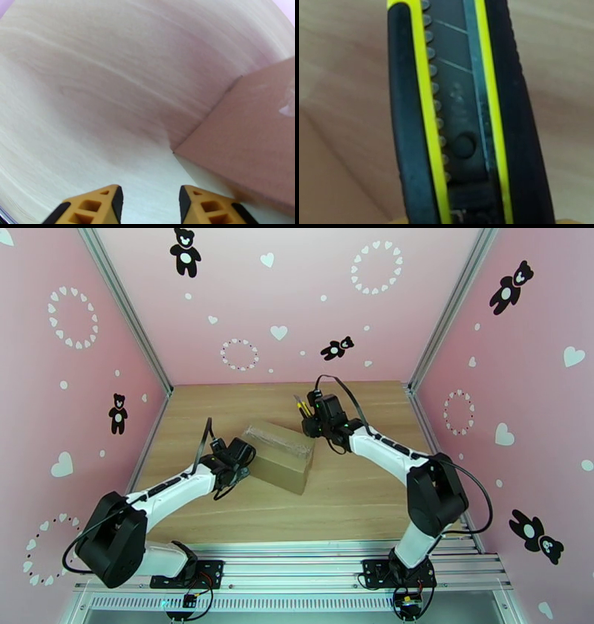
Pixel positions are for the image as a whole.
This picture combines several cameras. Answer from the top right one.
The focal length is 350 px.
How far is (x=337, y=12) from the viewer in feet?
0.99

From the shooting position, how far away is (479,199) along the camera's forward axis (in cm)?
7.4

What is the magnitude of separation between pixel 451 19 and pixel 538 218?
51 mm

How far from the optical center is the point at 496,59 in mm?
76

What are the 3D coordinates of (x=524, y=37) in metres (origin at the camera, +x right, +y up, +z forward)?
(0.060, 0.056, 0.255)

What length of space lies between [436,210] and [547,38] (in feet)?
0.69

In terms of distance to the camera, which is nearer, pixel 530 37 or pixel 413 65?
pixel 413 65

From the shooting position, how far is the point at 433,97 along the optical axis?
78 millimetres

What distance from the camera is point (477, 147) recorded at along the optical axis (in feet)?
0.25

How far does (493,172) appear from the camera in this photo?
0.246 ft

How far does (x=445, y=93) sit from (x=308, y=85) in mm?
249

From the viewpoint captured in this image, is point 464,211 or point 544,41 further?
point 544,41

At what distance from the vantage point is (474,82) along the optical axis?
0.257 feet

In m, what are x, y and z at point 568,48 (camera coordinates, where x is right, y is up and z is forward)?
(0.092, 0.047, 0.245)

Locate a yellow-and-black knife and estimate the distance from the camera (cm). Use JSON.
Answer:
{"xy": [459, 86], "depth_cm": 7.9}

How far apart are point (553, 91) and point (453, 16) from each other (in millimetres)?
178

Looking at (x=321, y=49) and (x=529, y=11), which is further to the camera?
(x=321, y=49)

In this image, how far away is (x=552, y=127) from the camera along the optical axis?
236 mm
